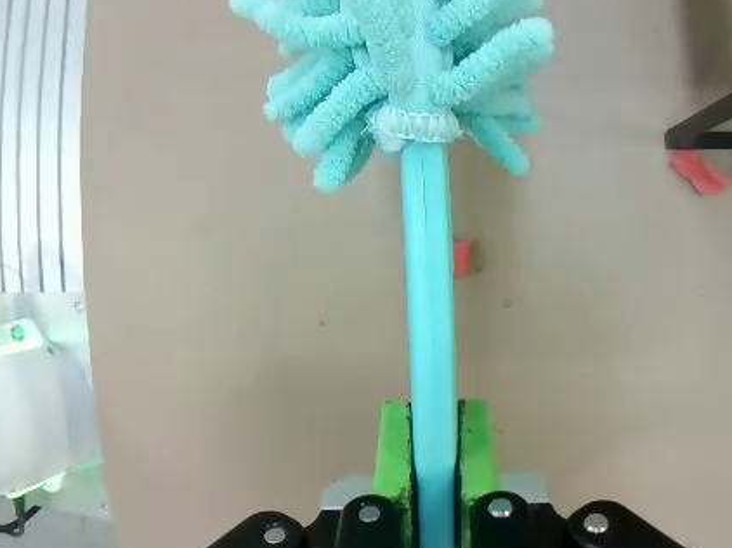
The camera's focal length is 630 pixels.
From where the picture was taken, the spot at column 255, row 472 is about 41.9cm away.
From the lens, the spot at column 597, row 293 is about 34.5cm away.
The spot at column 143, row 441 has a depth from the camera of 44.7cm.
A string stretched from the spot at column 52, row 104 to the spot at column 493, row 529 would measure 65.0cm.
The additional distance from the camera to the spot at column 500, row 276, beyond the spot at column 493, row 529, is 26.3cm.
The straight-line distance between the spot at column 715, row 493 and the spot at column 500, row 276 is 19.0cm.
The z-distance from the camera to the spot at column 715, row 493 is 32.7cm.
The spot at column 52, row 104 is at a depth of 59.8cm.
